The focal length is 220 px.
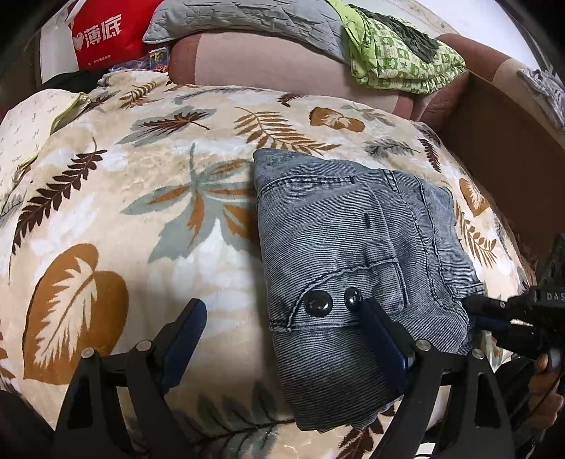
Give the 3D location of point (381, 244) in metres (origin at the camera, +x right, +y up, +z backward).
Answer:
(0.062, -0.001, -0.125)

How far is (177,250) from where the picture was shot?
152 mm

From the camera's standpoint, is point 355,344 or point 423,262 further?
point 423,262

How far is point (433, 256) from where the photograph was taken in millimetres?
128

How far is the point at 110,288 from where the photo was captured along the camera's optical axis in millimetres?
119

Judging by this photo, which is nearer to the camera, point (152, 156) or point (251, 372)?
point (251, 372)

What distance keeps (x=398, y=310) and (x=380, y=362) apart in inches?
1.66

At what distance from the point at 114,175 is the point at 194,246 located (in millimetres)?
149

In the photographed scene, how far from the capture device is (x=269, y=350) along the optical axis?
126 mm

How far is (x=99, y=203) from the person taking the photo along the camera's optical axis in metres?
0.159

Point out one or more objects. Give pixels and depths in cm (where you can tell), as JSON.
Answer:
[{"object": "grey quilted pillow", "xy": [247, 18]}, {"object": "leaf-patterned blanket", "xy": [141, 198], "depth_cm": 17.4}, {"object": "green patterned cloth", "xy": [399, 53]}, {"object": "red bag", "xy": [102, 35]}, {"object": "brown cardboard panel", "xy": [501, 141]}]

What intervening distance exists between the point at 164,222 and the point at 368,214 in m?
0.160

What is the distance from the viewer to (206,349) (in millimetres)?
117

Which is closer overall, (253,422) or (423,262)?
(253,422)

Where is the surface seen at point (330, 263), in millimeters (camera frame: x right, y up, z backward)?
(27, -12, -118)

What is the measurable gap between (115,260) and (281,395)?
15.5 centimetres

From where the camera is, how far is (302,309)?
10.7 centimetres

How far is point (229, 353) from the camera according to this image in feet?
0.390
